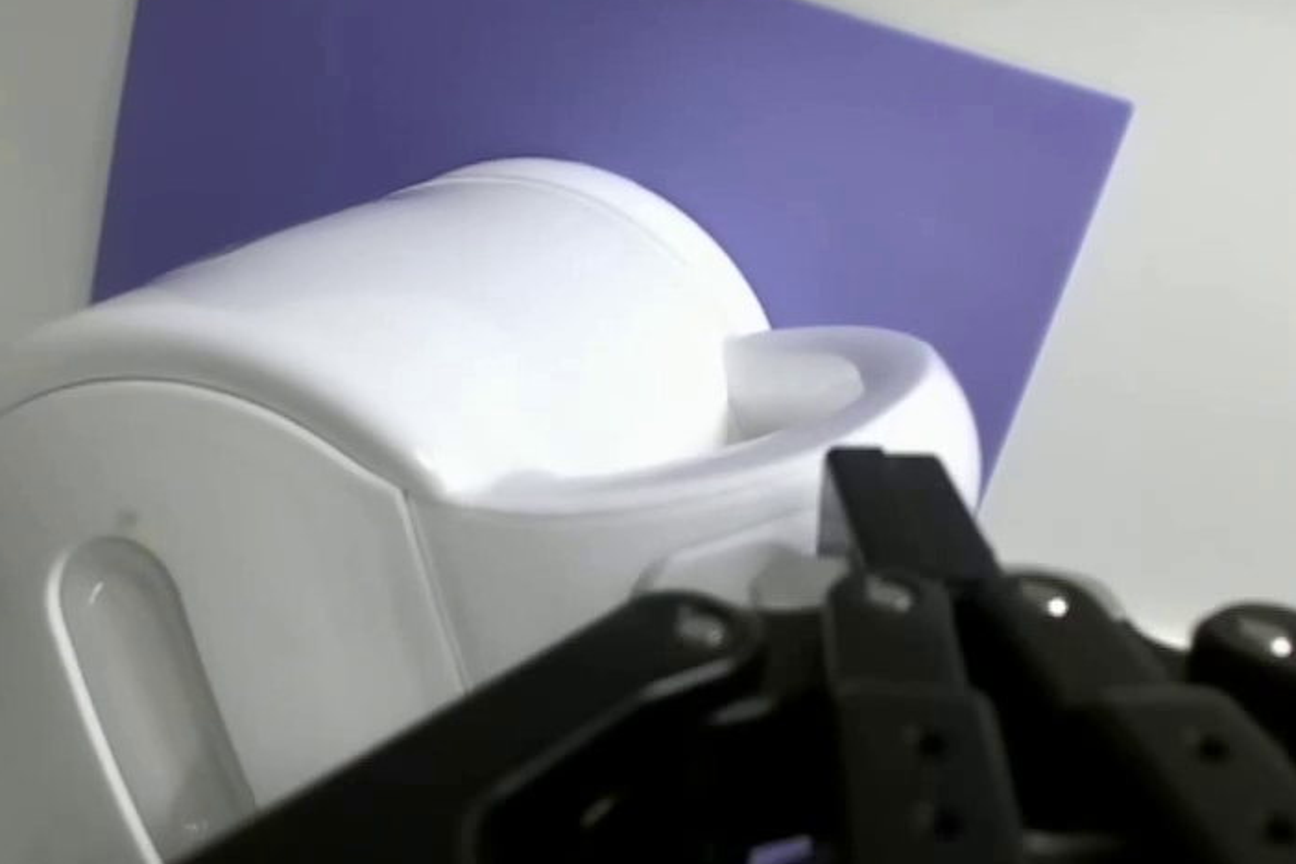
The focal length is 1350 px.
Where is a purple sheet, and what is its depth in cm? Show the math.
Position in the image: (388, 32)
Edges: (132, 54), (1086, 224)
Span in the image = sqrt((1086 - 132)^2 + (224 - 54)^2) = 969 px
Actual span ≈ 26.2 cm
Depth = focal length * actual span / span in the image = 1350 * 26.2 / 969 = 36.5 cm
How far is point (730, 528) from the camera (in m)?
0.191
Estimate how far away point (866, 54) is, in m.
0.333
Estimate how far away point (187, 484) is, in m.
0.194
